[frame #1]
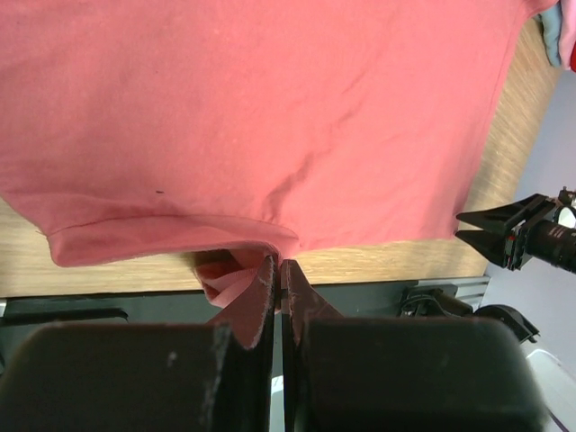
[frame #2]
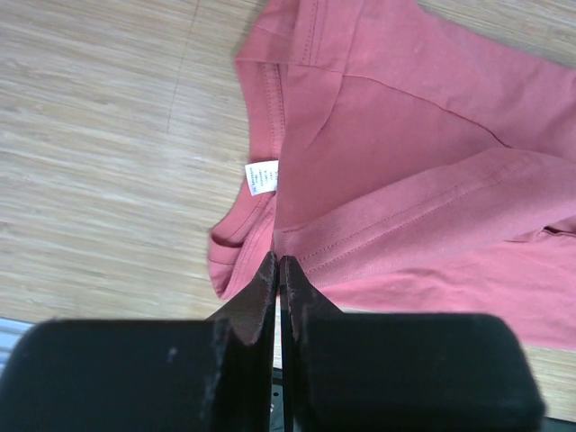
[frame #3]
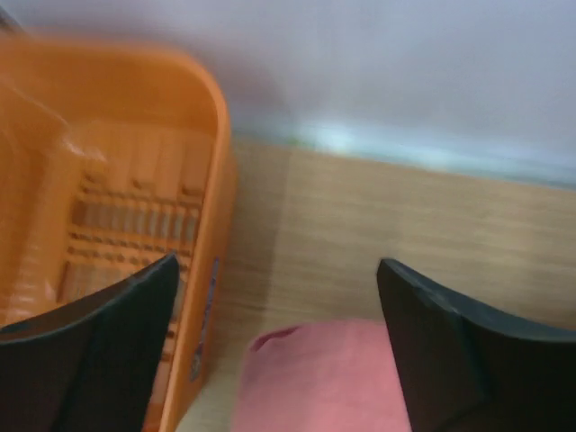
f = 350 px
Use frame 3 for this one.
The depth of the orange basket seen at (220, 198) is 29.3 centimeters.
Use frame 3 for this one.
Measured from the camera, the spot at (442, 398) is 9.0 centimeters away.
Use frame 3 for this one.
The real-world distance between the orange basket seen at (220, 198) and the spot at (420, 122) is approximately 28.0 centimeters.
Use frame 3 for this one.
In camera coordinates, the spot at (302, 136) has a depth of 46.0 centimeters.
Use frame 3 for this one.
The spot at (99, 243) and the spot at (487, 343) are 43.4 centimeters apart.
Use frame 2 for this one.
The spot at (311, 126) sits 26.7 centimeters from the camera.
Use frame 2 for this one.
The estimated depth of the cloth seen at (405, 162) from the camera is 27.5 centimeters.
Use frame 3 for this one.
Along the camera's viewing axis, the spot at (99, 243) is 41.5 centimeters out.
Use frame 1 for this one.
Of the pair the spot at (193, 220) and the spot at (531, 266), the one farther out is the spot at (531, 266).
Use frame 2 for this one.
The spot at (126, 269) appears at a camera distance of 33.2 centimeters.
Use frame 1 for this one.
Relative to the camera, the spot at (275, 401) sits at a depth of 39.3 centimeters.
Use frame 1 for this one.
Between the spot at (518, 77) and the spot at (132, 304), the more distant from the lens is the spot at (518, 77).
